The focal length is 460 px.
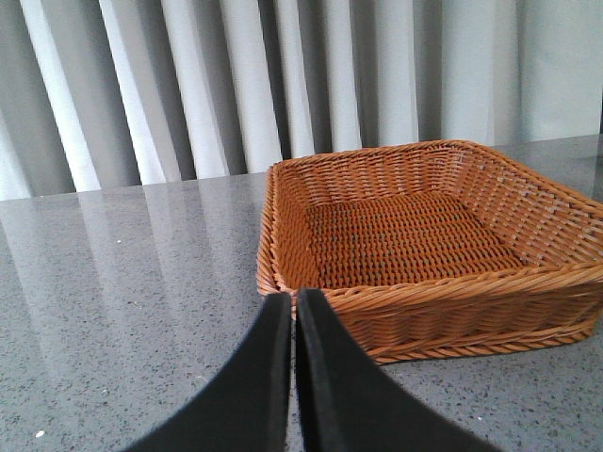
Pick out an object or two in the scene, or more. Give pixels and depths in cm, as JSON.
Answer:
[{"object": "brown wicker basket", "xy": [490, 293], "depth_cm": 25.2}]

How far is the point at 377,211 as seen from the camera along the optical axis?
1.707 feet

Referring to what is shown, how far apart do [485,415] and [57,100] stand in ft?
2.376

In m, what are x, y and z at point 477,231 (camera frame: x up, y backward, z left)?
(-0.025, -0.442, -0.167)

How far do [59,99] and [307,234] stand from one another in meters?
0.488

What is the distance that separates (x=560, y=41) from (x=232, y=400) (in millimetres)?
826

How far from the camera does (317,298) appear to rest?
0.106 m

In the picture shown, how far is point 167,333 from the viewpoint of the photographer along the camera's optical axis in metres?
0.358

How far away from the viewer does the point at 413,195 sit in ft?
1.814

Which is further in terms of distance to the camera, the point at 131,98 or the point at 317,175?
the point at 131,98

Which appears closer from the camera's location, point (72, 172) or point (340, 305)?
point (340, 305)

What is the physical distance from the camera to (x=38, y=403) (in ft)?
0.990

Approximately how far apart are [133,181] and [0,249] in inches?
10.43

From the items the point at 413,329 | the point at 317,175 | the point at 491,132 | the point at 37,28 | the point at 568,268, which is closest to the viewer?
the point at 568,268

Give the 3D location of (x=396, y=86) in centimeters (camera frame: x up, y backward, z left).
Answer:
(18.9, -73.6, -15.0)

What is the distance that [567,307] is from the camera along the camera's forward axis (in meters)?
0.271

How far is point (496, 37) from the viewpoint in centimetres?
70.8

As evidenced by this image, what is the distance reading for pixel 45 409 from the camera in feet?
0.972
